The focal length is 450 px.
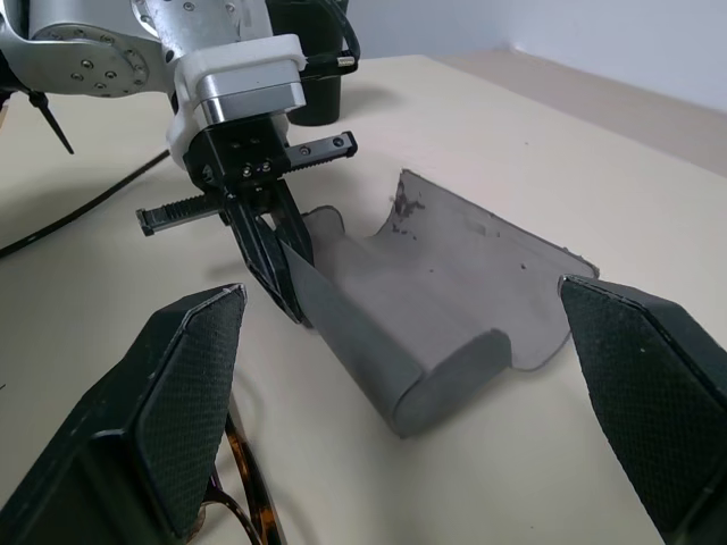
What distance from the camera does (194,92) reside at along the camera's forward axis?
0.19 metres

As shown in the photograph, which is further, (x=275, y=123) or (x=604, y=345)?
(x=275, y=123)

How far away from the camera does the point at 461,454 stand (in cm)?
18.3

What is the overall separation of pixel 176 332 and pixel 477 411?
0.530ft

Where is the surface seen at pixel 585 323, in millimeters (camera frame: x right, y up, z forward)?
(47, -11, 91)

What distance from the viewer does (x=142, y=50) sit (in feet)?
0.76

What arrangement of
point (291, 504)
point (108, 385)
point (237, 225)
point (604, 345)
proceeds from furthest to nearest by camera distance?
point (237, 225) → point (291, 504) → point (604, 345) → point (108, 385)

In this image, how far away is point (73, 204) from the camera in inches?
13.24

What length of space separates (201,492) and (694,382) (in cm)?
7.8

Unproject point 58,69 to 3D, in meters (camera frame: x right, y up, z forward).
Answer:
(-0.161, 0.109, 0.238)

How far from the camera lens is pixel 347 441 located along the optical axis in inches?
7.39

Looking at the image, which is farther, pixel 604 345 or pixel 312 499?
pixel 312 499

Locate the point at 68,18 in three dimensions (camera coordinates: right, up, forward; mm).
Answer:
(-141, 124, 216)

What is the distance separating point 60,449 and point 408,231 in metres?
0.26

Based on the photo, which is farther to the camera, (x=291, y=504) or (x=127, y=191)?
(x=127, y=191)

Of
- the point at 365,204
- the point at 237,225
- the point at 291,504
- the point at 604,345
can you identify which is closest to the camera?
the point at 604,345

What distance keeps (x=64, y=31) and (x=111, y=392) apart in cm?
23.8

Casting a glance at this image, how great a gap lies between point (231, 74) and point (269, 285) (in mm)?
98

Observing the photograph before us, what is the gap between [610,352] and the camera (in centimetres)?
8.2

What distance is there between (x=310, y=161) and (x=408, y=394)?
0.465 ft

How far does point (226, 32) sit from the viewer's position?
0.21 metres

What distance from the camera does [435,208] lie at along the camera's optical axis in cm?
29.5

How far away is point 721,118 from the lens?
52.5cm
